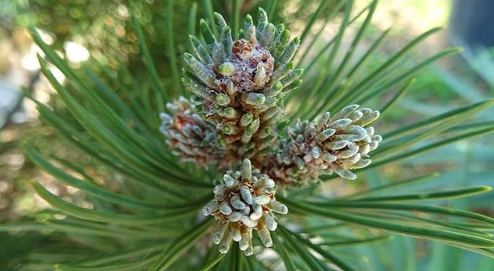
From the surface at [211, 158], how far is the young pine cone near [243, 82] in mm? About 43 mm
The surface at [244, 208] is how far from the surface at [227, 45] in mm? About 38 mm
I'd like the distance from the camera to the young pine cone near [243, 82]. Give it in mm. About 162 mm
